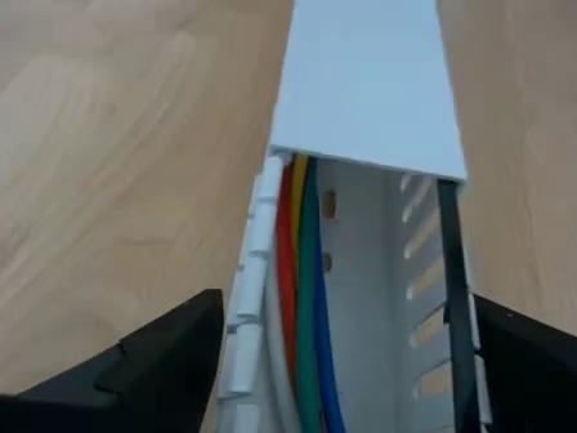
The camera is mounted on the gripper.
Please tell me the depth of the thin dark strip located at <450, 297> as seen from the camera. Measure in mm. 89
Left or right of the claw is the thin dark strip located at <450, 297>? right
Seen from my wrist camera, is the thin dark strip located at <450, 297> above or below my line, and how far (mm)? up: 13
